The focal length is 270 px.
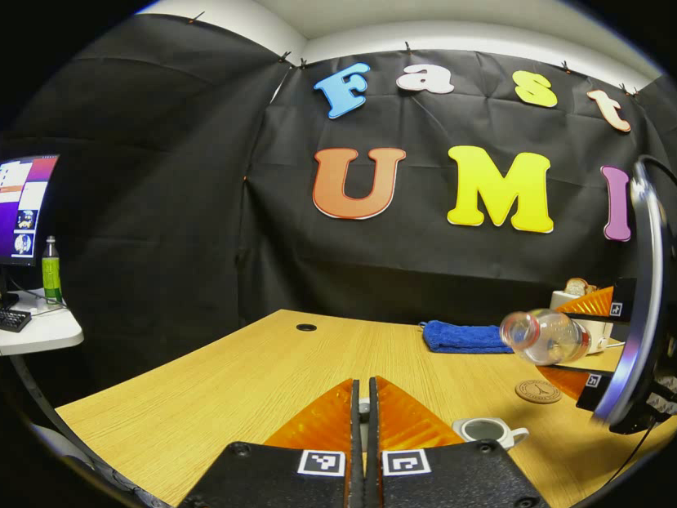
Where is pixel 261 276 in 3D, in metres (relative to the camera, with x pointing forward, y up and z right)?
(0.893, -0.086, -0.273)

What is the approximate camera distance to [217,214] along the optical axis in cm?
80.8

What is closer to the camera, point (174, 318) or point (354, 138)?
point (174, 318)

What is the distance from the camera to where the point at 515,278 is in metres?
0.610

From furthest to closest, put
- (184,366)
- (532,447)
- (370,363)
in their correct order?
(370,363), (184,366), (532,447)

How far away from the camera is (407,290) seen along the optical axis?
2.376ft

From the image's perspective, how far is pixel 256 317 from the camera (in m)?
0.886

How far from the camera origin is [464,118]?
0.710 meters

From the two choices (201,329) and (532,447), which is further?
(201,329)

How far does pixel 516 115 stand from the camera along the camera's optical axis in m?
0.632

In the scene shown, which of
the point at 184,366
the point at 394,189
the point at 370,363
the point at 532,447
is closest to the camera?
the point at 532,447

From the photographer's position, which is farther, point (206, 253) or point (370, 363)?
point (206, 253)

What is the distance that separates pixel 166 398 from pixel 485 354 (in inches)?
23.10

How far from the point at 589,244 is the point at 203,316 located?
4.106 feet

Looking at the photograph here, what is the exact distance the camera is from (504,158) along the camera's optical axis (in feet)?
2.120

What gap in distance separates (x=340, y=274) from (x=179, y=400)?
0.614 metres

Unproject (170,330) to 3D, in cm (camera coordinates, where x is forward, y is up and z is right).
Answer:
(66.4, -25.2, -53.7)

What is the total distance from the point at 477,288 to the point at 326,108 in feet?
3.032

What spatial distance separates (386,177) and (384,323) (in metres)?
0.510

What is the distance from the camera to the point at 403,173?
774 millimetres

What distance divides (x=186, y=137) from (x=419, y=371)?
956 mm

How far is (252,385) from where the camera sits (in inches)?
12.23

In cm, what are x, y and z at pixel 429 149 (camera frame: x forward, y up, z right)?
(75.1, 39.5, 28.5)
